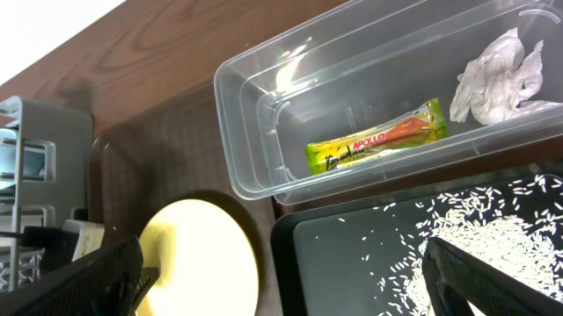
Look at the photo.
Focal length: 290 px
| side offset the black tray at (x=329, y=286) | right 51 mm |
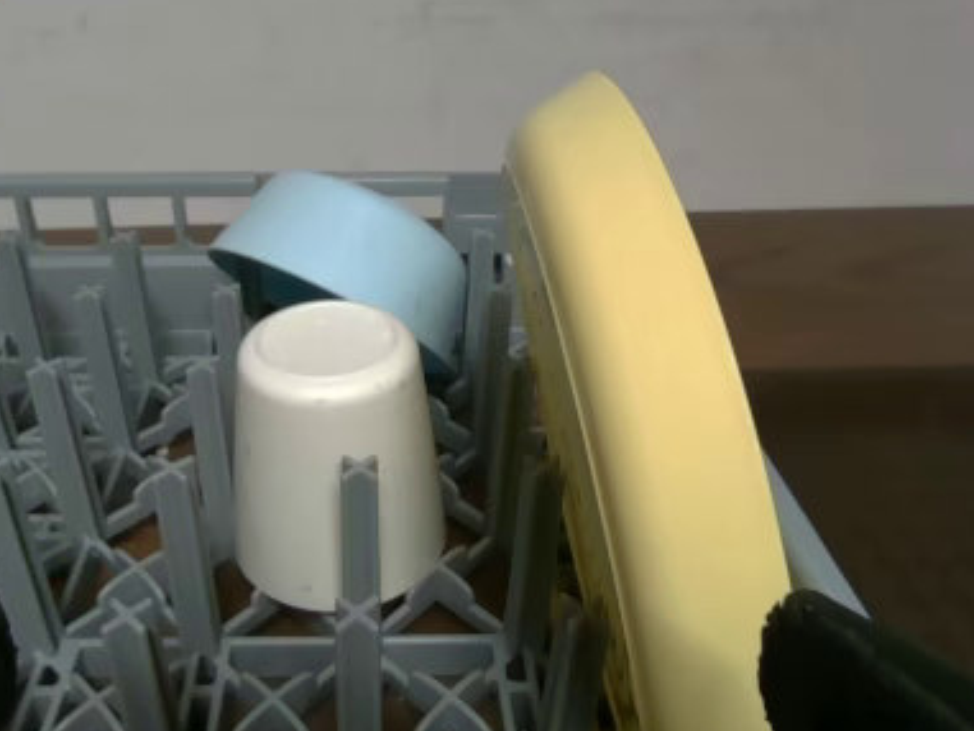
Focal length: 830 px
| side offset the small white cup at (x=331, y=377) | left 14 mm |
